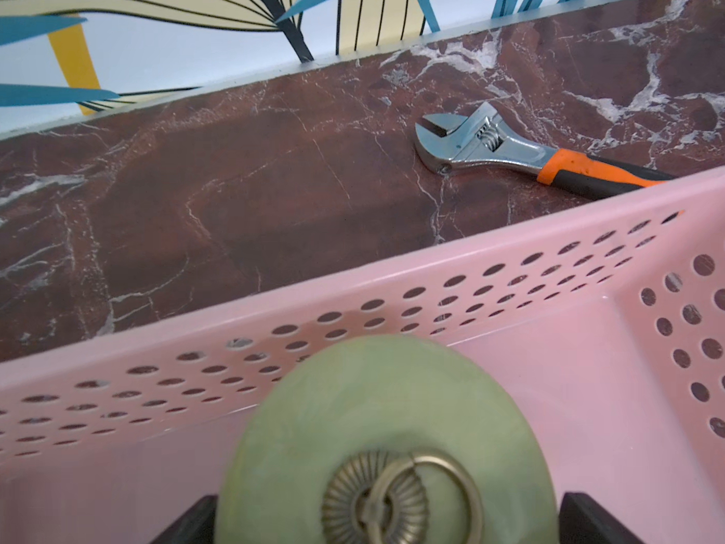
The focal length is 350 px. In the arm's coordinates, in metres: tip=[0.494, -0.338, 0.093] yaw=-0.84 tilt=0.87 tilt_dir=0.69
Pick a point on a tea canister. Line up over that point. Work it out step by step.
Tea canister: at (382, 427)
Going straight down, the gripper lands at: (393, 508)
Gap right in the picture ≈ -0.004 m
Gap up in the picture ≈ 0.017 m
Picture right, in the arm's axes = (cos(yaw), sin(yaw)) = (cos(-0.84), sin(-0.84)) = (0.667, -0.745)
Picture up, in the arm's axes = (-sin(yaw), cos(yaw)) = (0.745, 0.667)
Move = gap right * picture right + gap up * picture up = -0.004 * (0.667, -0.745) + 0.017 * (0.745, 0.667) = (0.010, 0.014) m
Goal = tip + move = (0.494, -0.338) + (0.010, 0.014) = (0.504, -0.324) m
Length of the move = sqrt(0.010^2 + 0.014^2) = 0.017 m
Lined up before moving (within 0.02 m)? 0.017 < 0.02, so yes
